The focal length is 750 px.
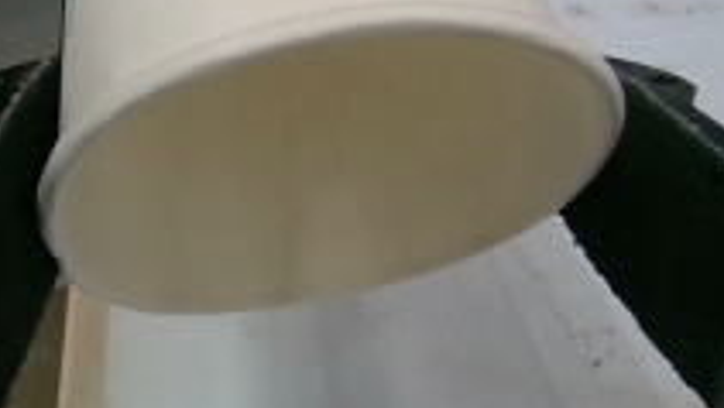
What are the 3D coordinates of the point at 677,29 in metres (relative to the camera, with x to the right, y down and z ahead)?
(0.157, -0.089, 0.392)

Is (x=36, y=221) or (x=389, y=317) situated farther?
(x=389, y=317)

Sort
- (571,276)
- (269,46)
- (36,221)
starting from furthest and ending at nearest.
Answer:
(571,276)
(36,221)
(269,46)

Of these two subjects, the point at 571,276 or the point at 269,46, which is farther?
the point at 571,276

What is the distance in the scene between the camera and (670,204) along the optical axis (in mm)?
87

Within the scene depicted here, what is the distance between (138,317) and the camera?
0.798 ft

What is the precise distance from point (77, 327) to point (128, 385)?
0.032 meters

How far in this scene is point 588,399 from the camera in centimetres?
22.2

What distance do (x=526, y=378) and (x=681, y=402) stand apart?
0.132 feet

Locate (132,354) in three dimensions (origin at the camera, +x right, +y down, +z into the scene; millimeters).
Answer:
(-73, 48, 232)

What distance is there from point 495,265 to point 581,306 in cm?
3.0

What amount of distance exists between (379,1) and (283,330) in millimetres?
189

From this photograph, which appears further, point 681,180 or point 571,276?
point 571,276

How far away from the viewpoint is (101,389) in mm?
221

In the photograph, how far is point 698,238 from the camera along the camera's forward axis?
8.4 cm

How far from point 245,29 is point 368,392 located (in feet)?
0.579

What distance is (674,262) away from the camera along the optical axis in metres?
0.087

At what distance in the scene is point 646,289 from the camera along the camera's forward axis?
93 mm

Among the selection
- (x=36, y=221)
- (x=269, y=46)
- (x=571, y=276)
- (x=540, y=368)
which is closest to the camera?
(x=269, y=46)

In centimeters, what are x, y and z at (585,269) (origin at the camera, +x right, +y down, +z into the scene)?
(7.2, 2.1, 26.1)

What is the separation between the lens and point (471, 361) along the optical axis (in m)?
0.231

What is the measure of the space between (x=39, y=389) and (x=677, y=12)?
370 millimetres

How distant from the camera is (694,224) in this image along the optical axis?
0.084 meters
